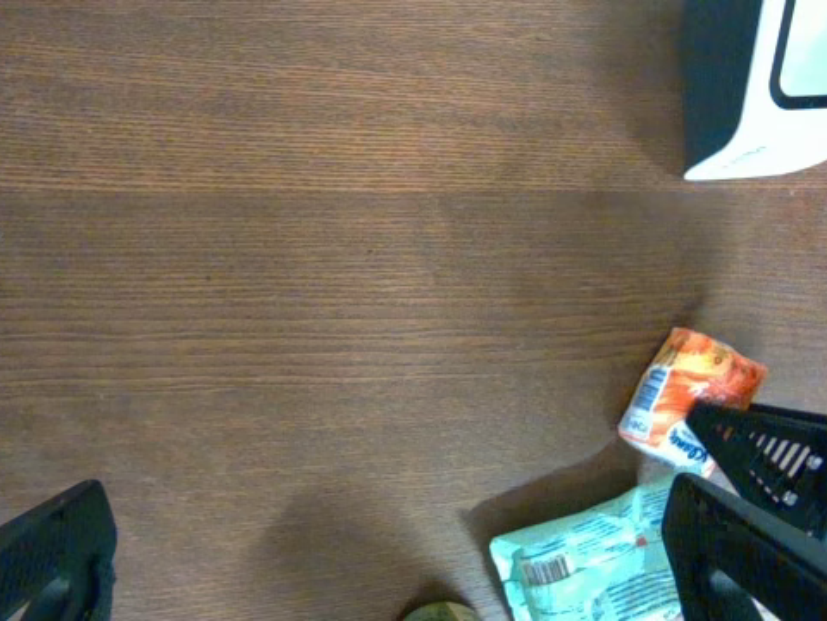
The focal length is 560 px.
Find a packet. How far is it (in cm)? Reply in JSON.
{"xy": [698, 370], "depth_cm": 31.7}
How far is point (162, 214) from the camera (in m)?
0.290
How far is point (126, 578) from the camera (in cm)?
28.9
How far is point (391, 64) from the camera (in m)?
0.309
